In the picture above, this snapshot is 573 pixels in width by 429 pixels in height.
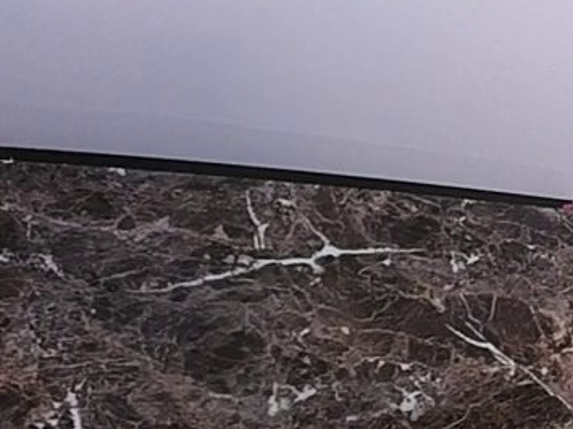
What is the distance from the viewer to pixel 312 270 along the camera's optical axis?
0.502 metres

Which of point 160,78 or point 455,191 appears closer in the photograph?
point 160,78

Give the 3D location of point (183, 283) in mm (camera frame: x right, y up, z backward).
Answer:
(-87, -57, -458)

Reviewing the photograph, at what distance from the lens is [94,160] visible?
542 millimetres

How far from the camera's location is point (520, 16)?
0.480 m

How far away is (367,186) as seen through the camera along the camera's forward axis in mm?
612

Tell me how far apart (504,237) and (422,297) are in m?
0.157

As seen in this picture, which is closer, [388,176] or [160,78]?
[160,78]

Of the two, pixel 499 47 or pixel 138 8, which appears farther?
pixel 499 47

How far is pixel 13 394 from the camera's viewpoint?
35.6 centimetres

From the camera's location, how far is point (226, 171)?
0.577 metres

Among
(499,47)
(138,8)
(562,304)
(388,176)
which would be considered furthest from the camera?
(388,176)

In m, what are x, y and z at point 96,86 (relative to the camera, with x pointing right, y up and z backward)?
(-0.178, 0.119, -0.487)

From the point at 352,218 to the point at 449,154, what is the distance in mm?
153

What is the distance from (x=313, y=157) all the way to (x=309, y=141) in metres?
0.025

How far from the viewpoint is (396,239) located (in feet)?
1.820

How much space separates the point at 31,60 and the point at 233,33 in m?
0.186

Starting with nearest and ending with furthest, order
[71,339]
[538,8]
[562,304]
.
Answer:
[71,339] → [538,8] → [562,304]

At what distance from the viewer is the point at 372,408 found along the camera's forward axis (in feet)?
1.390

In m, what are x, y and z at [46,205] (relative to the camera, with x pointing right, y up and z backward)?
(-0.218, 0.008, -0.471)

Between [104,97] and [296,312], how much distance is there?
0.267m

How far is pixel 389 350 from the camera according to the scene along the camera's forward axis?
0.465 m

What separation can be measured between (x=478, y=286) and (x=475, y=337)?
6.5cm
